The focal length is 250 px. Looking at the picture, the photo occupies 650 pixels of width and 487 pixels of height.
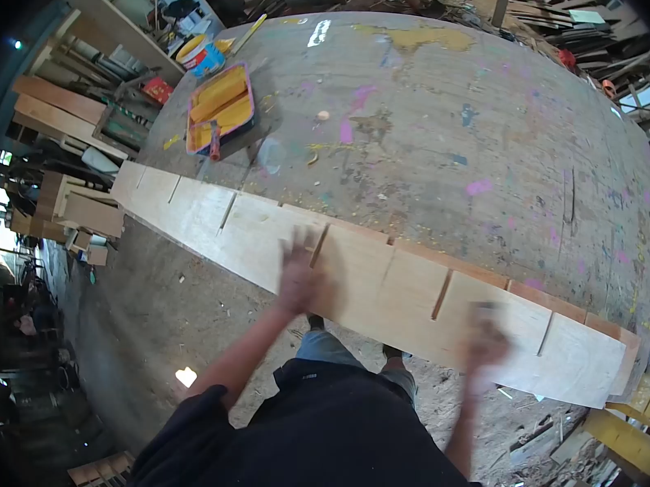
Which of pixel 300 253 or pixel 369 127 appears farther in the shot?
pixel 369 127

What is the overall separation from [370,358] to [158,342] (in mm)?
1686

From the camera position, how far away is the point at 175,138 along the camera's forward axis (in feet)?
2.93

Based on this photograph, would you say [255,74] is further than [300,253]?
Yes

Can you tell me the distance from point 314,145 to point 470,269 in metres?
0.52

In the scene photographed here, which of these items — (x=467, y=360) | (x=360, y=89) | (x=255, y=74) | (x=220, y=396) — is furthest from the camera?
(x=255, y=74)

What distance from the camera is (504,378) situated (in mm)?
376

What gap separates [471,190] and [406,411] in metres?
0.51

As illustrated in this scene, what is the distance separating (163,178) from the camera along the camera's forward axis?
77.6 cm

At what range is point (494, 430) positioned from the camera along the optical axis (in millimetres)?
961

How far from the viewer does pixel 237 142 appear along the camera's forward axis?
0.76m

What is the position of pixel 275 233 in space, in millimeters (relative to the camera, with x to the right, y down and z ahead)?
(-119, -24, 601)

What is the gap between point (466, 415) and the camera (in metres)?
0.35

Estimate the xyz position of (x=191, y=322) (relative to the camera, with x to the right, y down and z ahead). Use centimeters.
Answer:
(-102.4, 58.6, 165.6)

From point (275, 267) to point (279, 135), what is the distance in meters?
0.41

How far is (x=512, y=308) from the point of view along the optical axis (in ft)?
1.35

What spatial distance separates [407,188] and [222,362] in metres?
0.55

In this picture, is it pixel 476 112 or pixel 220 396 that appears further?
pixel 476 112

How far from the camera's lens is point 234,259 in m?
0.63

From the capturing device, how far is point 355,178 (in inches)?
24.29

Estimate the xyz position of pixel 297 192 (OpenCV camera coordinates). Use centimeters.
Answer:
(-7.4, -13.6, 65.9)

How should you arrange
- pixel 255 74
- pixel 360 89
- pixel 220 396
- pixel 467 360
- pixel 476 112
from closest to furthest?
1. pixel 220 396
2. pixel 467 360
3. pixel 476 112
4. pixel 360 89
5. pixel 255 74

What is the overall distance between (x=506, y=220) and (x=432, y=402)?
121.1 cm
